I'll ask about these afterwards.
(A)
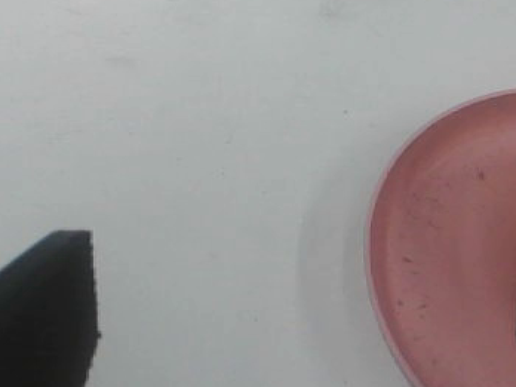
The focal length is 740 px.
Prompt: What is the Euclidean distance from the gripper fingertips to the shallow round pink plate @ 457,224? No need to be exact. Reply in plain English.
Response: From the fingertips, the distance to the shallow round pink plate @ 457,224 comes to 29 centimeters.

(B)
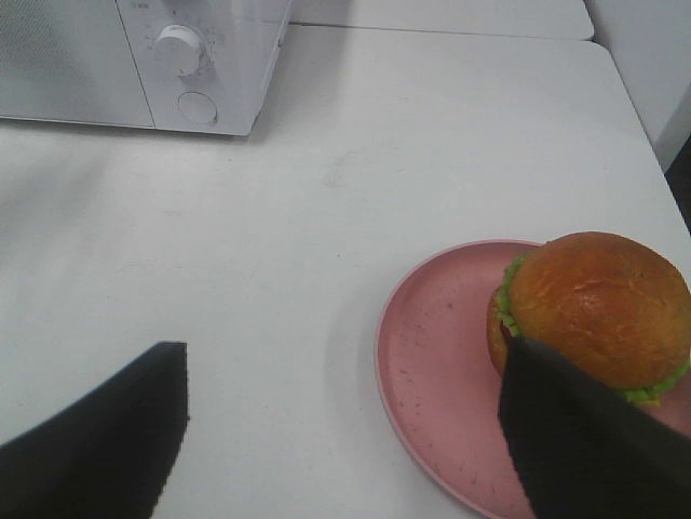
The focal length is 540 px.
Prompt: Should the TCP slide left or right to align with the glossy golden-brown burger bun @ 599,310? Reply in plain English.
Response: The lateral correction needed for the glossy golden-brown burger bun @ 599,310 is to the right.

